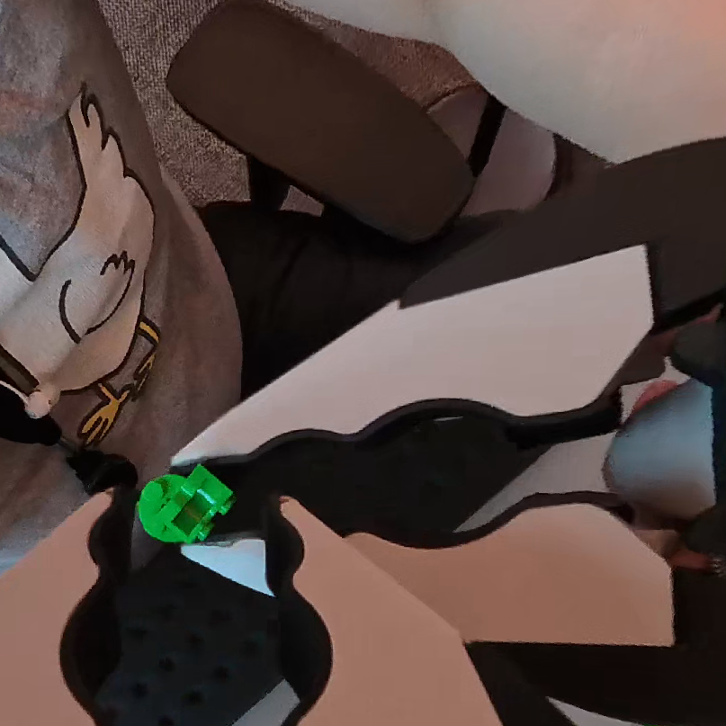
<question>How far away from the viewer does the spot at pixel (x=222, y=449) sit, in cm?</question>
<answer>15.6 centimeters</answer>
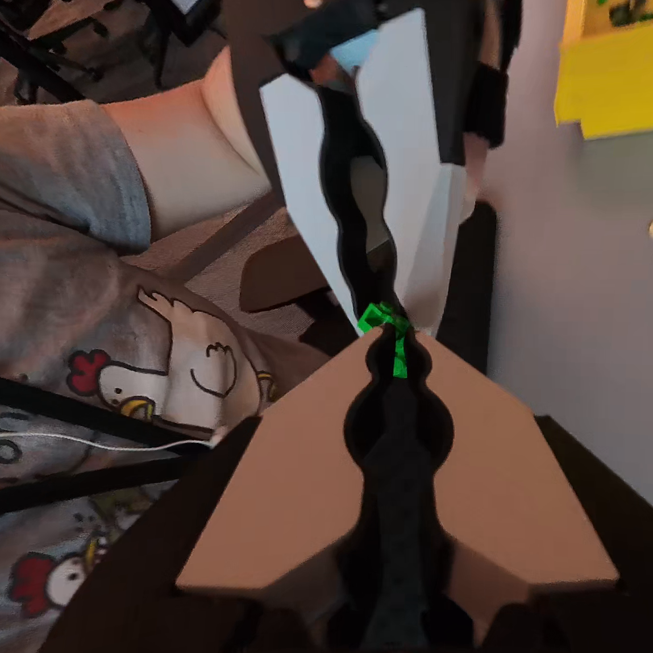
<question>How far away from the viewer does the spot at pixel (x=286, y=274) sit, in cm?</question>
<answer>63.9 centimeters</answer>
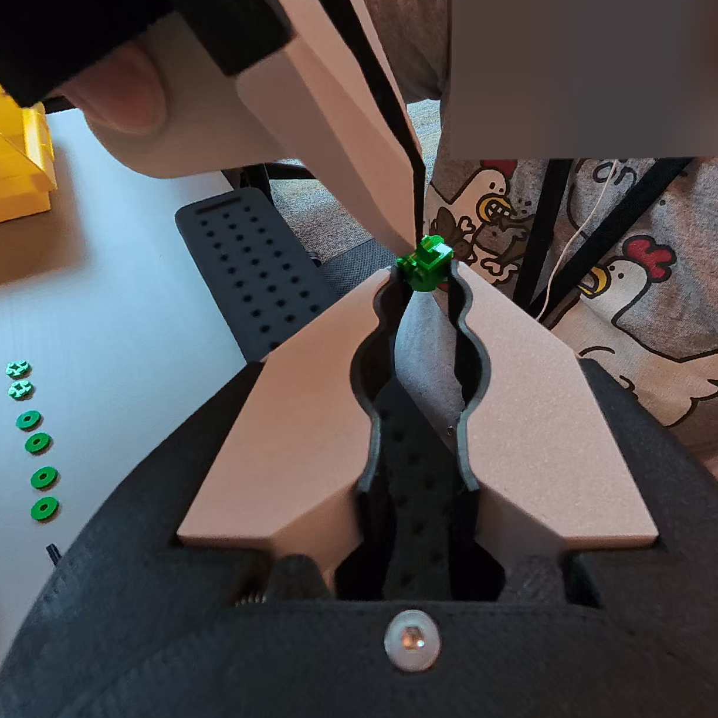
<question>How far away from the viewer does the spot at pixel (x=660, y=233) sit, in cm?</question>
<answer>25.8 centimeters</answer>
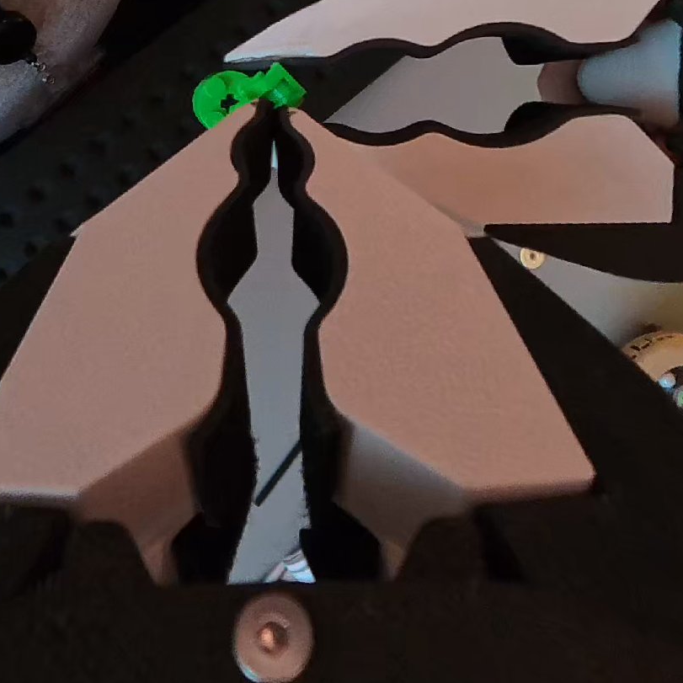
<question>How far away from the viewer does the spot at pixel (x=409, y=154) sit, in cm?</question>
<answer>14.9 centimeters</answer>
